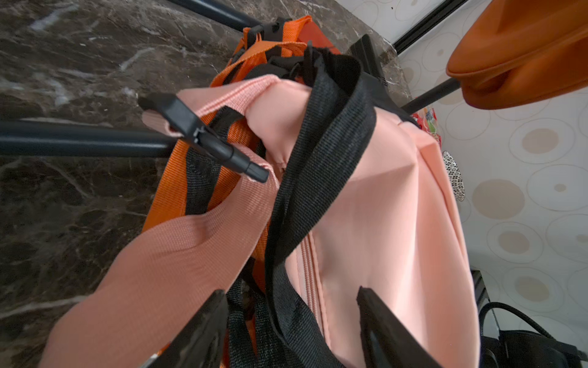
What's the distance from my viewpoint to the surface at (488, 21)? around 22.2 centimeters
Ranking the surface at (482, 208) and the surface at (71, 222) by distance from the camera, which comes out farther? the surface at (482, 208)
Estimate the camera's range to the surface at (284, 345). around 14.7 centimeters
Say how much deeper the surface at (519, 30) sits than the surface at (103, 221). around 4.4 centimeters
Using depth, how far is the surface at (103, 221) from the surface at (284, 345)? around 15.6 centimeters
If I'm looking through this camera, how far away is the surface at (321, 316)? around 15.8 centimeters
